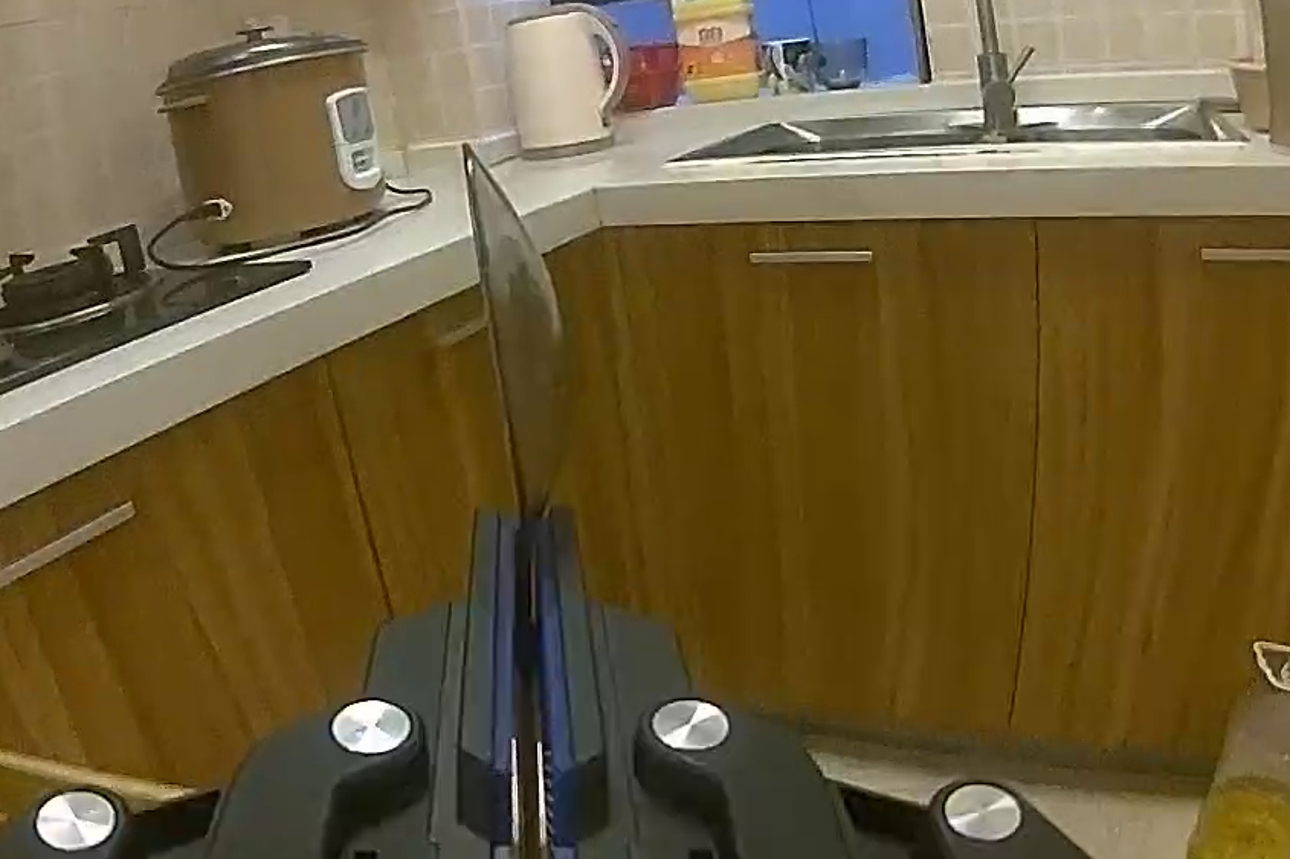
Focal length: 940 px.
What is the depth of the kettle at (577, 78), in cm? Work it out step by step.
Real size ≈ 19.9 cm
Opposite edges: (509, 87), (628, 72)
Size in the image = √((628 - 509)² + (87 - 72)²) = 120 px
Distance = focal length · real size / size in the image = 940 · 19.9 / 120 = 155.9 cm
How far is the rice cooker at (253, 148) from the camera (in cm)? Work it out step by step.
Real size ≈ 24.9 cm
Opposite edges: (182, 178), (368, 101)
Size in the image = √((368 - 182)² + (178 - 101)²) = 201 px
Distance = focal length · real size / size in the image = 940 · 24.9 / 201 = 116.4 cm
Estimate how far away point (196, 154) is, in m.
1.086
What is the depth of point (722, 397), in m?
1.122
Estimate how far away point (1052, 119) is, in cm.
109.7
